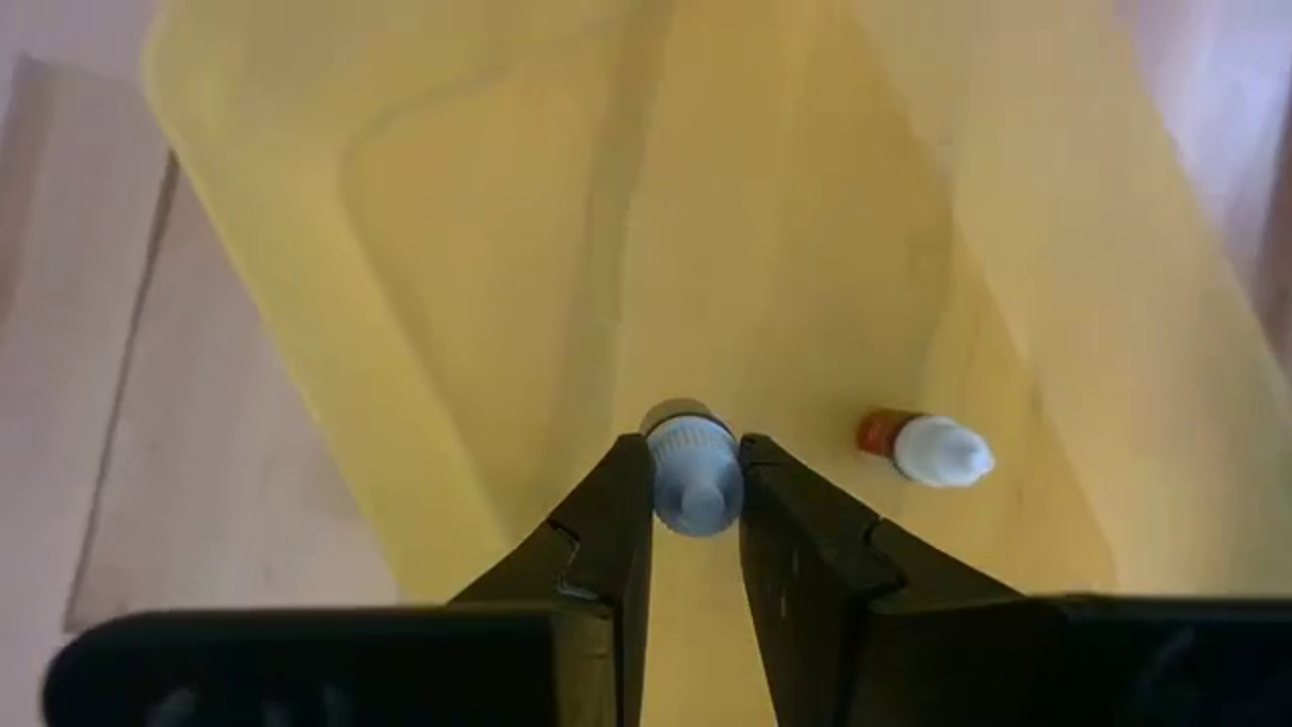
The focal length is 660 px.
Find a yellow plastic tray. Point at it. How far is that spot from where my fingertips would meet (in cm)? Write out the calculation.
Where the fingertips would meet: at (706, 473), depth ≈ 10.9 cm
Yellow plastic tray: at (796, 211), depth ≈ 20.2 cm
Ahead = object depth - fingertip depth = 20.2 - 10.9 = 9.3 cm
Right of the fingertips ≈ 3.7 cm
Down from the fingertips ≈ -6.5 cm
Distance = √(ahead² + right² + down²) = √(9.3² + 3.7² + (-6.5)²) = 11.9 cm
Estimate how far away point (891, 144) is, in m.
0.205
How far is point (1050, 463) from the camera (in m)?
0.209
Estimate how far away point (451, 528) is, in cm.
19.2
